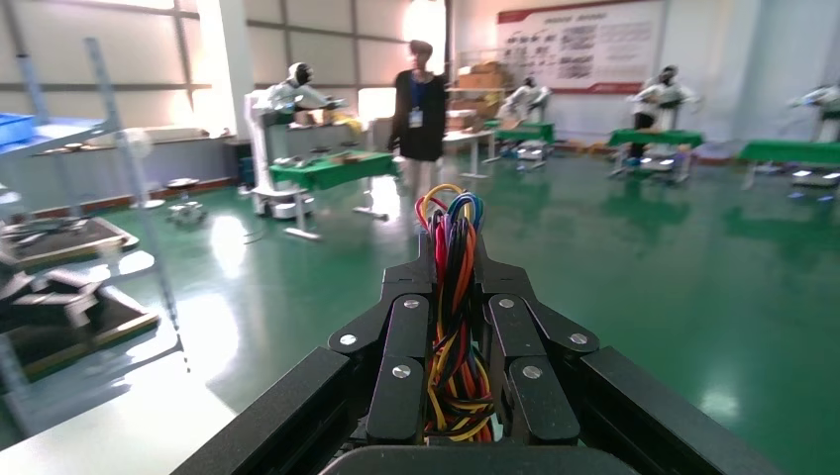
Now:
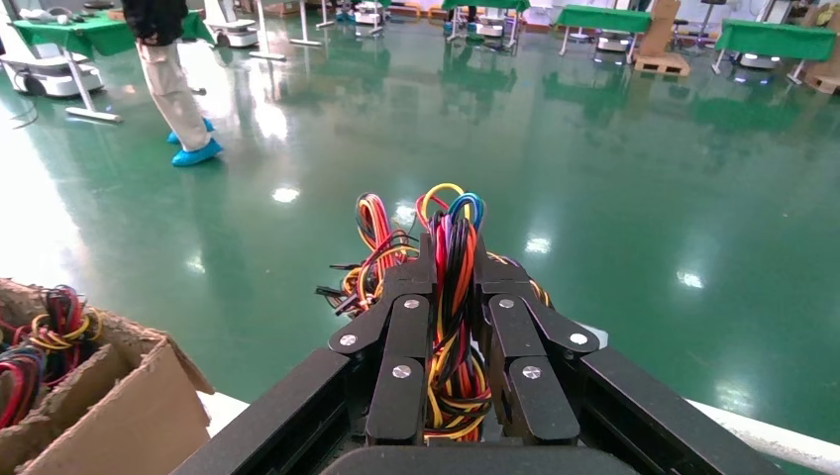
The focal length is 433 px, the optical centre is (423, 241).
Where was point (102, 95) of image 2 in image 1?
[312, 218]
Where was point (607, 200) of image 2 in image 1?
[839, 368]
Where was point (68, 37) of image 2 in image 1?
[302, 177]
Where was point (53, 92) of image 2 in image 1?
[279, 215]
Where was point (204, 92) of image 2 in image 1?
[387, 218]
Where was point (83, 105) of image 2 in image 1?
[297, 226]
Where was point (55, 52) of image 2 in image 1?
[288, 186]
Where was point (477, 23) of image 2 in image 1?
[644, 158]
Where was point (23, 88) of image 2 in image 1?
[261, 211]
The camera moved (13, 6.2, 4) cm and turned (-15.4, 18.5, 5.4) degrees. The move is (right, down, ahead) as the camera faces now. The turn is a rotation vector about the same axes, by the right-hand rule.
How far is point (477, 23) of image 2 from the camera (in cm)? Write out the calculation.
In image 1: (644, 158)
Lens distortion: small
Corrected for the turn = (644, 158) rotated by (15.4, -18.5, -5.4) degrees = (486, 28)
Parallax in x = 486 − 477 = 9 px, too small to triangulate
Estimated depth ≈ 694.8 cm
